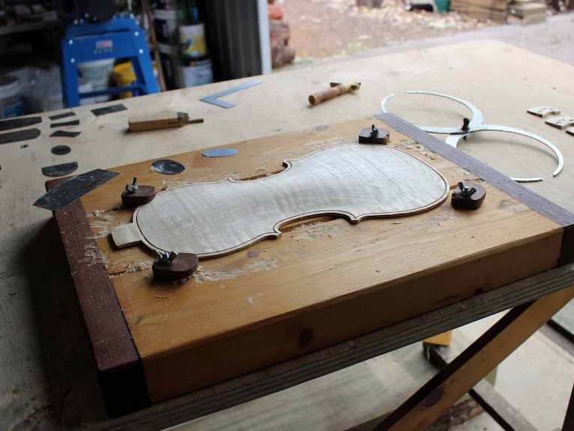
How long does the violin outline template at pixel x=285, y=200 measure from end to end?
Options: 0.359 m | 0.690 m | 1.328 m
0.359 m
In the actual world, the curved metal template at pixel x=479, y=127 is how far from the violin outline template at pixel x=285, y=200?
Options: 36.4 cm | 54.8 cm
36.4 cm
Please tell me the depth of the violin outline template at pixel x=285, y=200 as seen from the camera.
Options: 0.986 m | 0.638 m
0.986 m
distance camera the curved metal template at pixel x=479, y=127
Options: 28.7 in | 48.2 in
48.2 in
